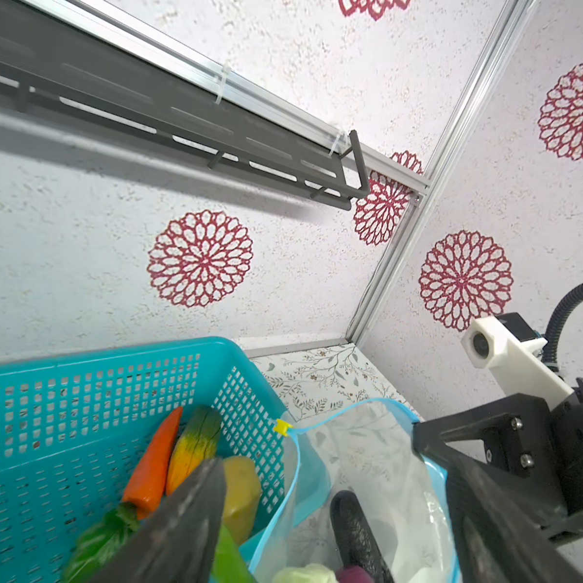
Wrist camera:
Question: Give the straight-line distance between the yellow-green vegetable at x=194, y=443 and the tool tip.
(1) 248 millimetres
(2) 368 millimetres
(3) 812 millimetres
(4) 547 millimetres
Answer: 2

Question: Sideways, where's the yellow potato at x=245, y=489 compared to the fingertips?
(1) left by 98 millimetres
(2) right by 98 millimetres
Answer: 1

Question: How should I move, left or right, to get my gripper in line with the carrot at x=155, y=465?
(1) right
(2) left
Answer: 2

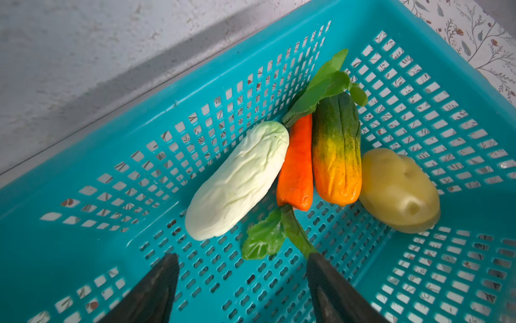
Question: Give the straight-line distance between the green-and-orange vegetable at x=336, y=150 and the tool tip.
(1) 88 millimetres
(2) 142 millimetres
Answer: 2

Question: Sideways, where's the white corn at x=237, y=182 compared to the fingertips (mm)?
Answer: Left by 3 millimetres.

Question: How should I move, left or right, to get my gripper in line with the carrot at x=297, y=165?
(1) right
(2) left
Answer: 1

